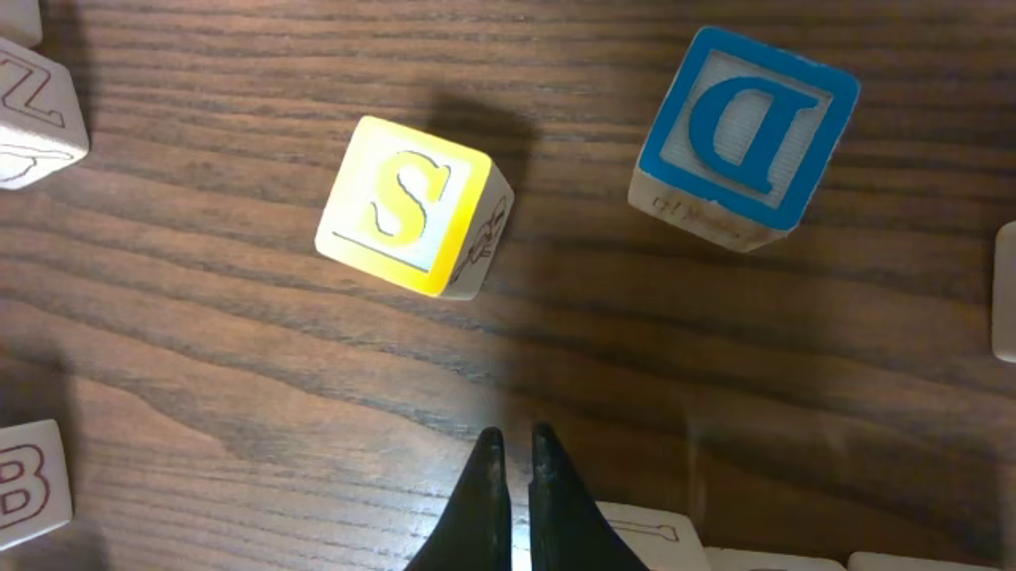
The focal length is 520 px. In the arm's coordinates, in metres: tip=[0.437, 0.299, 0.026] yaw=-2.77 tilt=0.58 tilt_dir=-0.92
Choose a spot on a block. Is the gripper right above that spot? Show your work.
Block: pixel (756, 110)
Going straight down, the gripper lands at: (525, 443)
Error right in the image ~ 0.047 m
Error up in the image ~ 0.064 m
Image right, in the arm's axes = (cos(yaw), sin(yaw)) = (cos(-2.77), sin(-2.77)) = (-0.932, -0.363)
Image up, in the arm's axes = (-sin(yaw), cos(yaw)) = (0.363, -0.932)
Move = error right * image right + error up * image up = 0.047 * (-0.932, -0.363) + 0.064 * (0.363, -0.932) = (-0.021, -0.077) m
Goal = tip + move = (0.437, 0.299) + (-0.021, -0.077) = (0.416, 0.222) m
Length of the move = sqrt((-0.021)**2 + (-0.077)**2) = 0.080 m
Lined up (within 0.02 m)? 0.080 >= 0.02, so no
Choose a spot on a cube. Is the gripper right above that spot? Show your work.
Cube: pixel (34, 465)
Going straight down, the gripper lands at: (525, 443)
Error right in the image ~ -0.133 m
Error up in the image ~ -0.011 m
Image right, in the arm's axes = (cos(yaw), sin(yaw)) = (cos(-2.77), sin(-2.77)) = (-0.932, -0.363)
Image up, in the arm's axes = (-sin(yaw), cos(yaw)) = (0.363, -0.932)
Move = error right * image right + error up * image up = -0.133 * (-0.932, -0.363) + (-0.011) * (0.363, -0.932) = (0.120, 0.059) m
Goal = tip + move = (0.437, 0.299) + (0.120, 0.059) = (0.557, 0.358) m
Length of the move = sqrt(0.120**2 + 0.059**2) = 0.134 m
Lined up (within 0.02 m)? 0.134 >= 0.02, so no
